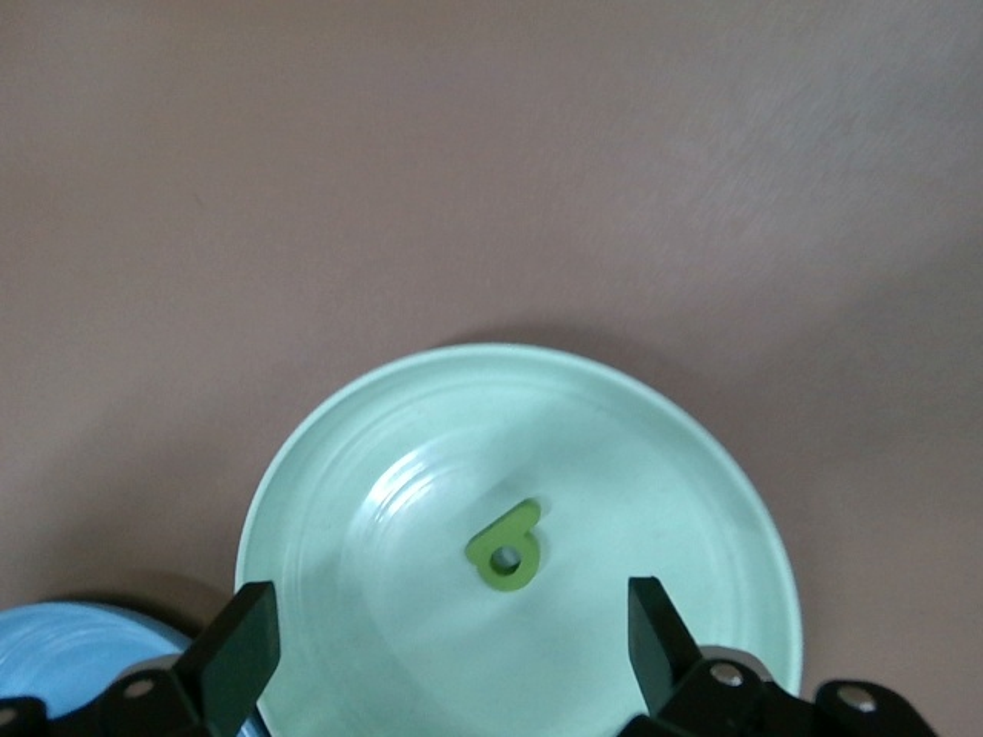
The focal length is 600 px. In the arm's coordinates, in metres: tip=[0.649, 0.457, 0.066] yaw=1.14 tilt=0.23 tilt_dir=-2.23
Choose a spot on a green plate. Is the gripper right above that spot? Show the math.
Green plate: at (452, 525)
Where the gripper would land: (497, 524)
Gap right in the picture ≈ -0.018 m
Gap up in the picture ≈ -0.004 m
Picture right, in the arm's axes = (cos(yaw), sin(yaw)) = (cos(1.14), sin(1.14)) = (0.418, 0.909)
Picture up, in the arm's axes = (-sin(yaw), cos(yaw)) = (-0.909, 0.418)
Move = gap right × picture right + gap up × picture up = -0.018 × (0.418, 0.909) + (-0.004) × (-0.909, 0.418) = (-0.004, -0.018) m
New position = tip + move = (0.649, 0.457) + (-0.004, -0.018) = (0.645, 0.439) m
Length of the move = √((-0.004)² + (-0.018)²) = 0.018 m
Lined up (within 0.02 m)? 0.018 < 0.02, so yes
